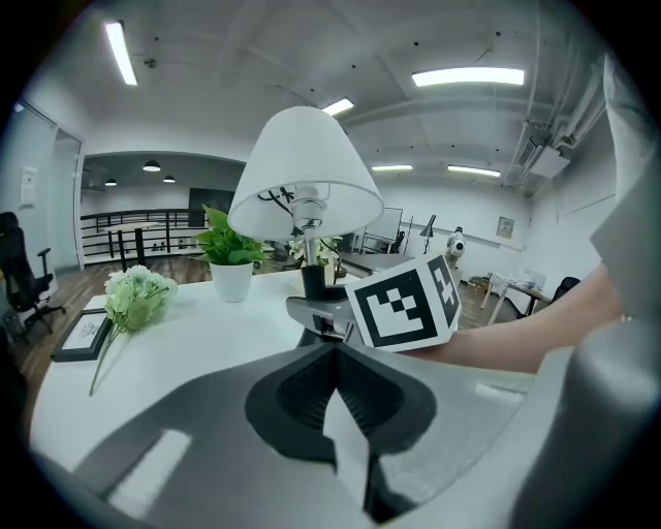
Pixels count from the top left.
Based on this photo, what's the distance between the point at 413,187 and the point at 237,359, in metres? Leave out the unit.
5.714
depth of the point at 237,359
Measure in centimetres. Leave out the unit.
19.0
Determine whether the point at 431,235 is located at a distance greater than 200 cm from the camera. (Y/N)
N
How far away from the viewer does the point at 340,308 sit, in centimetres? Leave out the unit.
15.6
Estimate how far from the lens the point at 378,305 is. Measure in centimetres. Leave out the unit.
11.2
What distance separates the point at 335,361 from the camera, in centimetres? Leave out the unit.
9.7
